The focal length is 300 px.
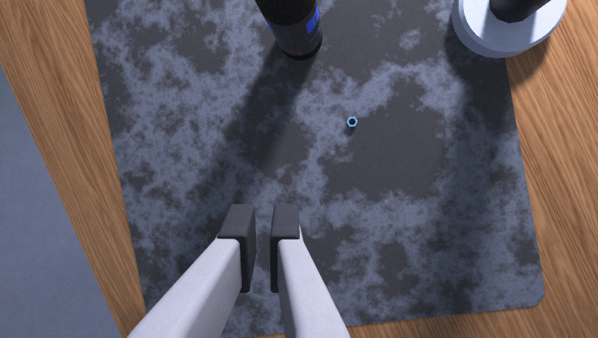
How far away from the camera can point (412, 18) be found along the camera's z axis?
0.968 feet

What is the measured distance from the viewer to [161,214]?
341mm

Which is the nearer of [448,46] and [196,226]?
[448,46]

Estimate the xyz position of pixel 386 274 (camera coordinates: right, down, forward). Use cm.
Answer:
(9.1, 11.0, 31.0)

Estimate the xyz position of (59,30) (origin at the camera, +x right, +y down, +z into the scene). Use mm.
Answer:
(-282, -163, 350)

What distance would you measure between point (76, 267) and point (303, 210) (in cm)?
127.7

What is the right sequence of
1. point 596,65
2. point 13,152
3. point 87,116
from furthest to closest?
point 13,152
point 87,116
point 596,65

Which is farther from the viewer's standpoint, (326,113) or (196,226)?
(196,226)

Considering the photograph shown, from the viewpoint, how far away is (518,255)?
291mm

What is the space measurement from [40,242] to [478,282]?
1519 mm

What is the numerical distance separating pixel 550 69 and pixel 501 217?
0.148 m

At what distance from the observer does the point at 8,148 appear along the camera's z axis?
119.2cm

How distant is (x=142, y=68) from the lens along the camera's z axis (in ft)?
1.104

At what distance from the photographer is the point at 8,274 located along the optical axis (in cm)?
121.9

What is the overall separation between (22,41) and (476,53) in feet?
1.673

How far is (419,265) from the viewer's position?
0.304 meters

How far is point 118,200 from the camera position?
1.145 ft

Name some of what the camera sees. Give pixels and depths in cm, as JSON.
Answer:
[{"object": "nut", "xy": [349, 119], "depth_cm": 30.3}, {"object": "bottle", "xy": [294, 26], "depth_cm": 23.1}]
